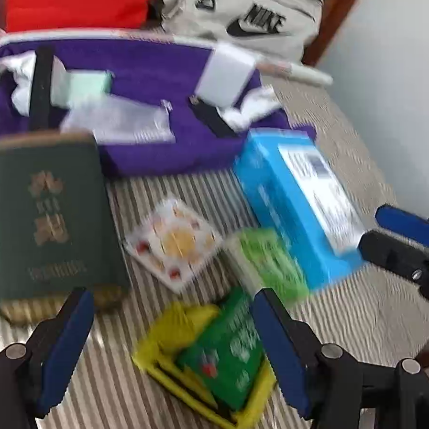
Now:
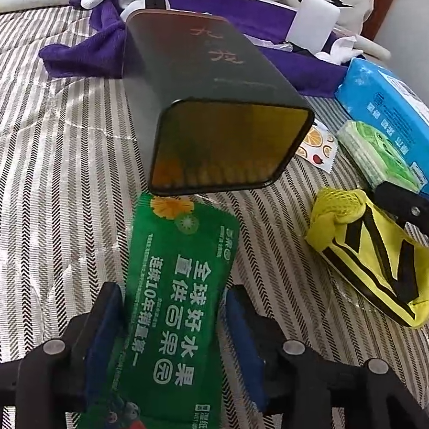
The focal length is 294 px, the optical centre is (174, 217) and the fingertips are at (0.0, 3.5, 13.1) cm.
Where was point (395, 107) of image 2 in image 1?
[283, 198]
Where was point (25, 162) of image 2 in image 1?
out of view
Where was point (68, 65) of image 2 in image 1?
out of view
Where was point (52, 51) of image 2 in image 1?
out of view
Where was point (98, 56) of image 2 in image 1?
out of view
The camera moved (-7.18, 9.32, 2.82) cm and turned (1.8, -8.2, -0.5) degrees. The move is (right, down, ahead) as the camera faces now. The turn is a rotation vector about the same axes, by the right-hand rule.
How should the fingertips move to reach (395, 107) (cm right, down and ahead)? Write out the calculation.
Match in image 1: (283, 198)
Lens distortion: too large to triangulate
Estimated depth ≈ 19.8 cm
Right of the camera ≈ 20.2 cm
Down from the camera ≈ -10.0 cm
From the fingertips = (right, down, depth) - fingertips = (20.2, -10.0, 19.8) - (0.0, 3.5, 13.1) = (20.2, -13.5, 6.7) cm
Between the fingers? no
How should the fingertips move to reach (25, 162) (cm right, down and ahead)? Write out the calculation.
Match in image 1: out of view, so can't triangulate
Estimated depth ≈ 15.7 cm
Right of the camera ≈ -8.9 cm
Down from the camera ≈ -3.3 cm
From the fingertips = (right, down, depth) - fingertips = (-8.9, -3.3, 15.7) - (0.0, 3.5, 13.1) = (-8.9, -6.8, 2.6) cm
Between the fingers? no
